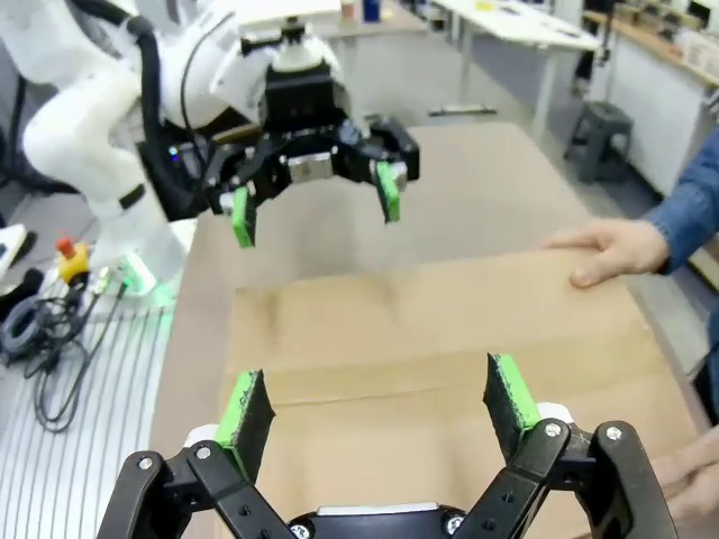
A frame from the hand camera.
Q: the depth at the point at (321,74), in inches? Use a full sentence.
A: The estimated depth of the point at (321,74) from the camera is 11.4 inches.
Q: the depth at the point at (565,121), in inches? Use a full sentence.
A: The estimated depth of the point at (565,121) from the camera is 90.9 inches.
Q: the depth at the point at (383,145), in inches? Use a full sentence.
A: The estimated depth of the point at (383,145) from the camera is 12.1 inches.
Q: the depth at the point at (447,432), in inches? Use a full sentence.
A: The estimated depth of the point at (447,432) from the camera is 10.2 inches.
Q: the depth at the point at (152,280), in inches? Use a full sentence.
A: The estimated depth of the point at (152,280) from the camera is 22.3 inches.
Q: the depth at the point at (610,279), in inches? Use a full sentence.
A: The estimated depth of the point at (610,279) from the camera is 13.4 inches.
